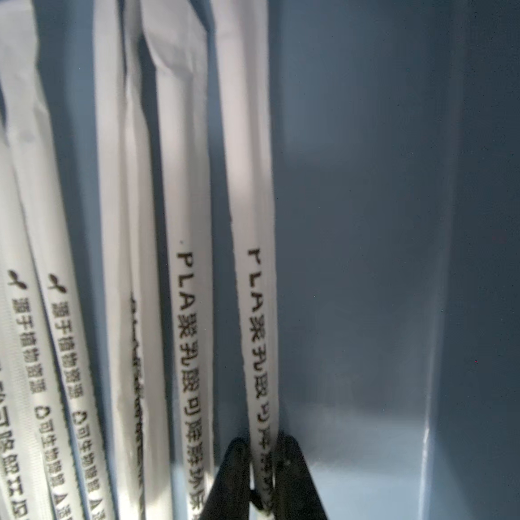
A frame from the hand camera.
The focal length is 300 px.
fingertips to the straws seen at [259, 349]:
3.3 cm
